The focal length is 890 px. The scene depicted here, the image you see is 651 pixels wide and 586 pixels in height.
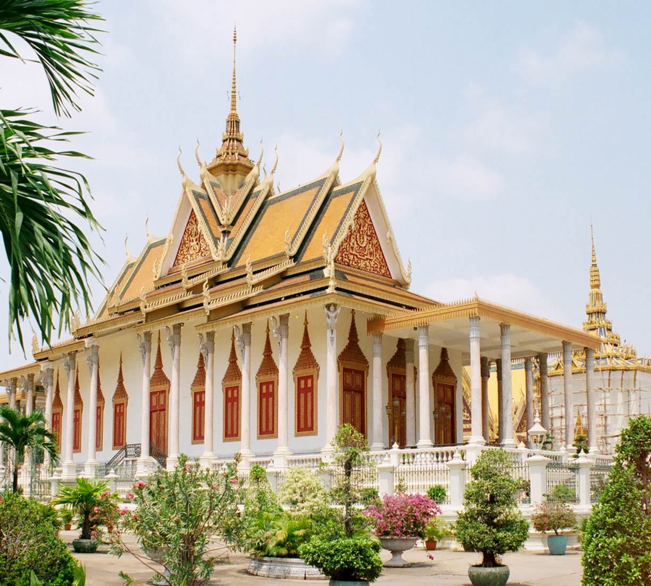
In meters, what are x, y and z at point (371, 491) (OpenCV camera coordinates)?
(0.59, 2.55, 11.41)

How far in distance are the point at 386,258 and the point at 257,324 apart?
412cm

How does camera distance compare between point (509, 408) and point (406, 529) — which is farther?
point (509, 408)

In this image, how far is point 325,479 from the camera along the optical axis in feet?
57.4

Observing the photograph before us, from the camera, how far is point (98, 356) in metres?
29.5

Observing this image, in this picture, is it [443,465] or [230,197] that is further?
[230,197]

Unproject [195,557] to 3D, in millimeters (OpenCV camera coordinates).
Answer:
(-1322, 2699, 9055)

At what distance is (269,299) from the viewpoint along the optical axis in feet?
75.7

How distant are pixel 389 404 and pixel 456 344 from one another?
9.08 ft

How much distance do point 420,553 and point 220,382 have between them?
11.3 m

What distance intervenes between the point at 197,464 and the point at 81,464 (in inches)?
837

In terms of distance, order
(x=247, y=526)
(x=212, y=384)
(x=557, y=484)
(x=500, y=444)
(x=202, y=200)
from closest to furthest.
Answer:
(x=247, y=526)
(x=557, y=484)
(x=500, y=444)
(x=212, y=384)
(x=202, y=200)

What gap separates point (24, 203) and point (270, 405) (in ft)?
52.8

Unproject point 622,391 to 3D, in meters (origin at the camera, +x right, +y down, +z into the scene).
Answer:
(13.17, 4.39, 39.38)

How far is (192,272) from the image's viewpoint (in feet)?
90.3

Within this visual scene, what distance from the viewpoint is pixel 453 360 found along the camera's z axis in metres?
25.4

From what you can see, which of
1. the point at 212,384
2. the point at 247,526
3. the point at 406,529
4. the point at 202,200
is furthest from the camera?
the point at 202,200

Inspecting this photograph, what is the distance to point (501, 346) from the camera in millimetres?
21297

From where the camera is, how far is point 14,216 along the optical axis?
25.8 ft

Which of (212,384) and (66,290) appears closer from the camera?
(66,290)

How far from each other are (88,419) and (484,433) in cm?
1365

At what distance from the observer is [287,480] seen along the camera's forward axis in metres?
14.4

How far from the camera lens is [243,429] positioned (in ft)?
74.9
